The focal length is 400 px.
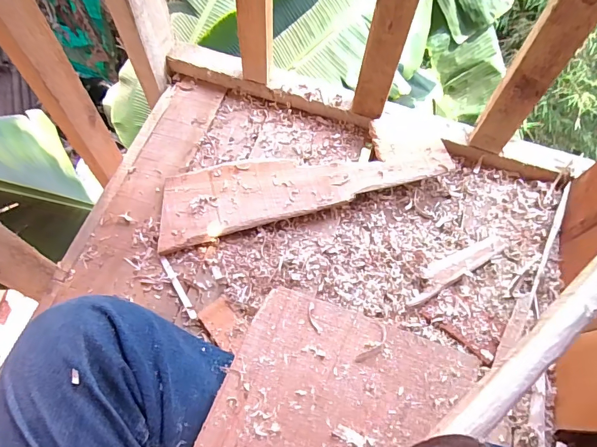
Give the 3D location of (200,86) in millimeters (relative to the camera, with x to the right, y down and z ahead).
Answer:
(-179, -250, 733)

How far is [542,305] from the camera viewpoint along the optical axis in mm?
582

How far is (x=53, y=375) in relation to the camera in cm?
29.6

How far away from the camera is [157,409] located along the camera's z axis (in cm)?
31.7

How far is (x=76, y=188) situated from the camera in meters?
1.09

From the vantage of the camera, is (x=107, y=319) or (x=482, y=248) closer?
(x=107, y=319)

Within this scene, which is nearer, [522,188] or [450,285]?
[450,285]

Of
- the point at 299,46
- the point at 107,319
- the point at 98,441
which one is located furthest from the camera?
the point at 299,46

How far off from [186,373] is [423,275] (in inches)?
14.40

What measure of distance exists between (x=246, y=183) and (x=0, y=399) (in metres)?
0.41

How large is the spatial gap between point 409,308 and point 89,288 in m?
0.46

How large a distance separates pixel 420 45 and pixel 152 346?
1402 mm

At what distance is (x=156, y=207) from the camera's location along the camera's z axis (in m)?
0.63

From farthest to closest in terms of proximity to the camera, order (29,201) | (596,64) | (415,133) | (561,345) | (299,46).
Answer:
(596,64), (299,46), (29,201), (415,133), (561,345)

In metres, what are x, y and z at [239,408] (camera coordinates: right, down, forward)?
(-0.048, 0.149, 0.324)

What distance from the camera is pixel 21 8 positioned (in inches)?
16.39

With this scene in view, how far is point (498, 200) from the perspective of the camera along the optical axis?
25.92 inches

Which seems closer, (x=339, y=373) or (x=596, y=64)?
(x=339, y=373)

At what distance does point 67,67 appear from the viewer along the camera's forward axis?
1.637ft

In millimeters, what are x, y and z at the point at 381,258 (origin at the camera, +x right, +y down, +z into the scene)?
(125, 53, 609)

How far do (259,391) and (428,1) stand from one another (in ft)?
4.66

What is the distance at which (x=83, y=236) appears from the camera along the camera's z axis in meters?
0.60

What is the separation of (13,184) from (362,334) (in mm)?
797
